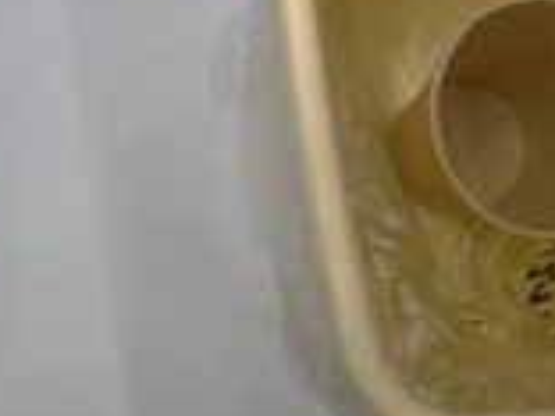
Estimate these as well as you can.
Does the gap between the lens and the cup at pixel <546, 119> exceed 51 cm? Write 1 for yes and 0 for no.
0
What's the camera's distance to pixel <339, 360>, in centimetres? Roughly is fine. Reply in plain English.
The z-distance from the camera to pixel <339, 360> is 17 cm.
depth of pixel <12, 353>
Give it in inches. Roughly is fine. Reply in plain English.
From where the picture was taken, pixel <12, 353> is about 12 in away.
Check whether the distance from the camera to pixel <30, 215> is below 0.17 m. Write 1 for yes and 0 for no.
0
